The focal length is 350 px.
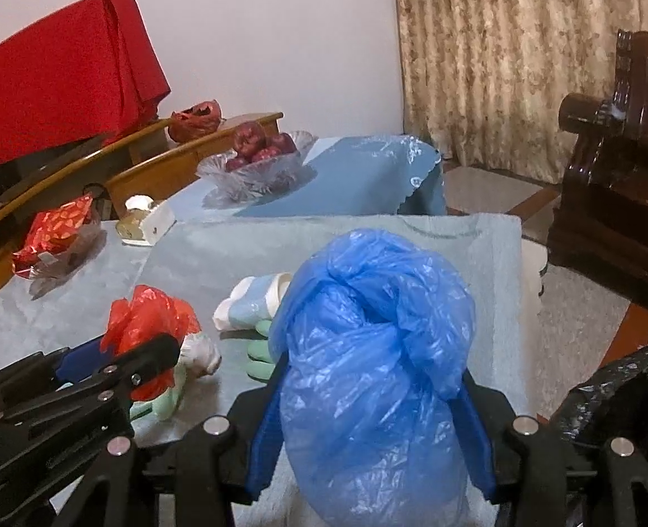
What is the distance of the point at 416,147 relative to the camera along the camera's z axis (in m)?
0.901

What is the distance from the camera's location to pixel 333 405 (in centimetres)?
9.7

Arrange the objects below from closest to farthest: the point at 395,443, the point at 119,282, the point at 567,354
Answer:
the point at 395,443 → the point at 119,282 → the point at 567,354

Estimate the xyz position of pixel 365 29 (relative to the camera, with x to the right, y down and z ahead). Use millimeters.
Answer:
(218, -1567, 1895)

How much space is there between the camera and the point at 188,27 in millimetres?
1347

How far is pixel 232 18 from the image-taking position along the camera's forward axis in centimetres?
145.2

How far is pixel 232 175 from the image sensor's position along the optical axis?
602mm

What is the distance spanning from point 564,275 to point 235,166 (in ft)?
3.628

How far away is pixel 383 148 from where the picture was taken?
0.840 meters

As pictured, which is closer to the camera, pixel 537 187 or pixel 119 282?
pixel 119 282

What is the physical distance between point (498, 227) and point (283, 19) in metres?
1.913

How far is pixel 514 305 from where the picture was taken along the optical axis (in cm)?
25.7

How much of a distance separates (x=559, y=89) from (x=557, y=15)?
0.443 meters

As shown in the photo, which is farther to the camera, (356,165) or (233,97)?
(233,97)

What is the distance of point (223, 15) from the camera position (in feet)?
4.662

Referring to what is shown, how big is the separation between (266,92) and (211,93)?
0.331 metres

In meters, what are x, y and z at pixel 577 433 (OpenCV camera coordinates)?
(0.150, 0.104, 0.146)

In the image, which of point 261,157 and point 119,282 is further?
point 261,157

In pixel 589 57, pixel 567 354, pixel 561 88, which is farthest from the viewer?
pixel 561 88

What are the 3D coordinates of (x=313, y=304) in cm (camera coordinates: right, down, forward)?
(-0.4, 1.5, 12.2)

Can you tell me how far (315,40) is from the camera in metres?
1.769

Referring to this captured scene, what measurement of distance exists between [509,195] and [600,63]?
0.923 meters

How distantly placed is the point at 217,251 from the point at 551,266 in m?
1.135
